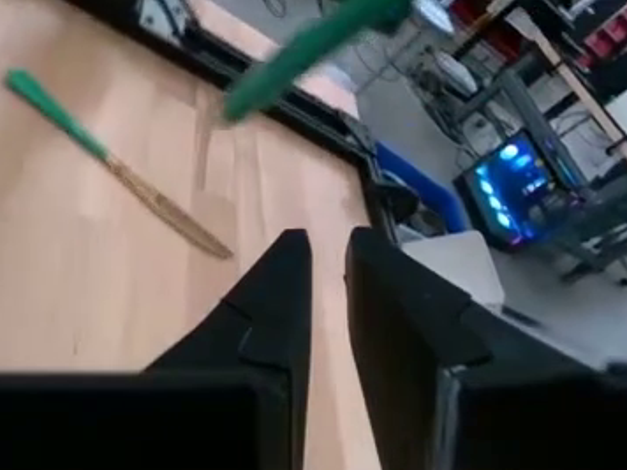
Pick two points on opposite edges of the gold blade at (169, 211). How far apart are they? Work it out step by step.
Real span ≈ 12.6 cm
Edges: (106, 162), (228, 257)
Span in the image = √((228 − 106)² + (257 − 162)²) = 155 px
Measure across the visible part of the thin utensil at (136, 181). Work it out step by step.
Real span ≈ 22.6 cm
Edges: (8, 71), (225, 257)
Span in the image = √((225 − 8)² + (257 − 71)²) = 286 px
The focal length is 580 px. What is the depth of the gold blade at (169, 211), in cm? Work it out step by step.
Depth = focal length × real span / span in the image = 580 × 12.6 / 155 = 47.1 cm
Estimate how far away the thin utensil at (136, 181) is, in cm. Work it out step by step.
Depth = focal length × real span / span in the image = 580 × 22.6 / 286 = 45.8 cm
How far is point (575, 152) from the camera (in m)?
3.404
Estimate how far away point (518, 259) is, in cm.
329.9
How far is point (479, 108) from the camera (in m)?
3.999
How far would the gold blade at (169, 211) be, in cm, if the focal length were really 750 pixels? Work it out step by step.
Depth = focal length × real span / span in the image = 750 × 12.6 / 155 = 61.0 cm
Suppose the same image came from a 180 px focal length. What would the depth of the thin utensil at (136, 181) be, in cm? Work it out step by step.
Depth = focal length × real span / span in the image = 180 × 22.6 / 286 = 14.2 cm
